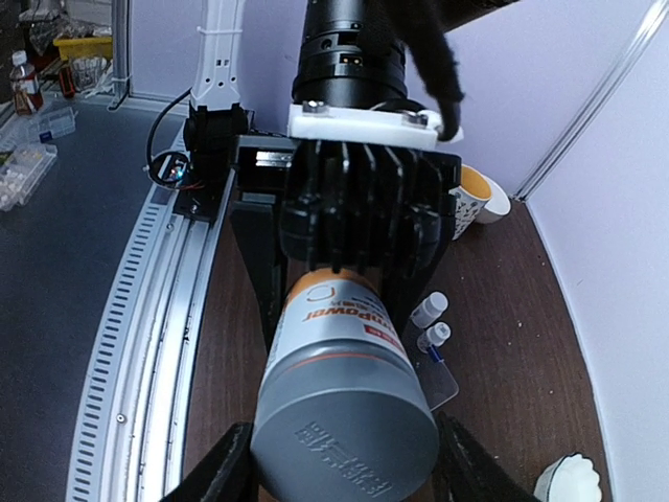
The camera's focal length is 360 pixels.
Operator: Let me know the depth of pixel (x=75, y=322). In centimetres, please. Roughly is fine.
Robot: 35 cm.
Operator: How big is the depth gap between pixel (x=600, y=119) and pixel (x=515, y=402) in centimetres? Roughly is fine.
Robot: Pixel (x=600, y=119) is 16 cm farther back.
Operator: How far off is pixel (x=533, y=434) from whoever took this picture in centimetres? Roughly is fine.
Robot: It's roughly 45 cm from the lens.
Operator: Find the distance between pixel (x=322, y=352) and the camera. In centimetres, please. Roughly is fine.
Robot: Maybe 9 cm.
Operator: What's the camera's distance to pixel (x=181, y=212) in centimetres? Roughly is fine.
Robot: I'd say 49 cm.
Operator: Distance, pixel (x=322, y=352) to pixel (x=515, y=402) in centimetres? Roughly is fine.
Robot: Looks like 53 cm.
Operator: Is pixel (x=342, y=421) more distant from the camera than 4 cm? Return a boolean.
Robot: true
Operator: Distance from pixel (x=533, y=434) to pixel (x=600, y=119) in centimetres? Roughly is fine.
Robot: Close to 70 cm.
